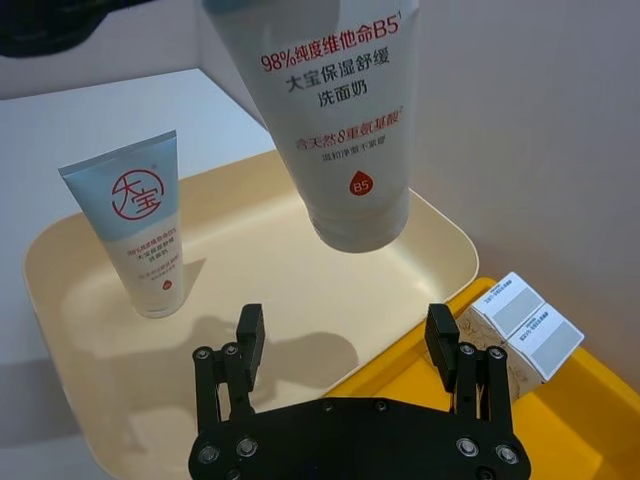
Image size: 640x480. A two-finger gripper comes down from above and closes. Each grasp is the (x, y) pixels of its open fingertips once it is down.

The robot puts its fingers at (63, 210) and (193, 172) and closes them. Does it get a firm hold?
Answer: Yes

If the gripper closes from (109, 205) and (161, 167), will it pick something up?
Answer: No

